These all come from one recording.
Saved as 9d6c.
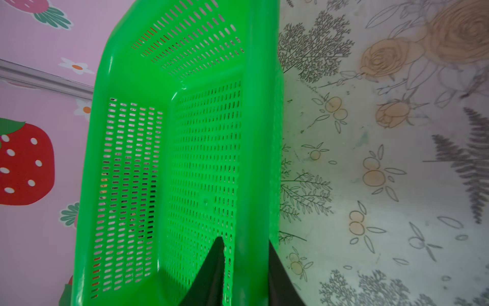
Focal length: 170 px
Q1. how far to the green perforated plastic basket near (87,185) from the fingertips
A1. 0.188 meters

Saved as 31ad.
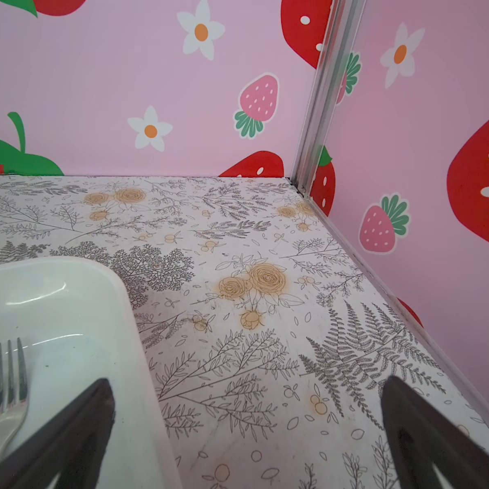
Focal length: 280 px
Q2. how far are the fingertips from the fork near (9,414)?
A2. 0.167 meters

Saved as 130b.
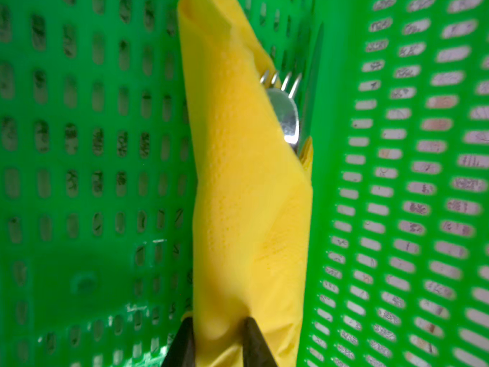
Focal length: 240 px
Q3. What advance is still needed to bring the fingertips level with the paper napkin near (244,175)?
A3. 0.006 meters

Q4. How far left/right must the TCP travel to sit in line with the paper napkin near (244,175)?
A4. right: 0.008 meters

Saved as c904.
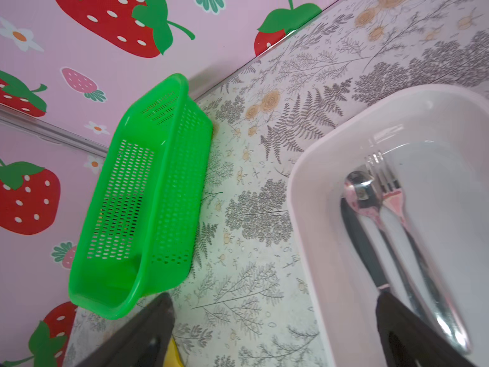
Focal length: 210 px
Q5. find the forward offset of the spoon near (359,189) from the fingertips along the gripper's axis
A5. 0.126 meters

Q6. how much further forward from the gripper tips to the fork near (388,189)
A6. 0.129 meters

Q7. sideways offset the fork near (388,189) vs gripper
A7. right: 0.118 meters

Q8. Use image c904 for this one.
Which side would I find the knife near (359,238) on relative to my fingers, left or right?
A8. right

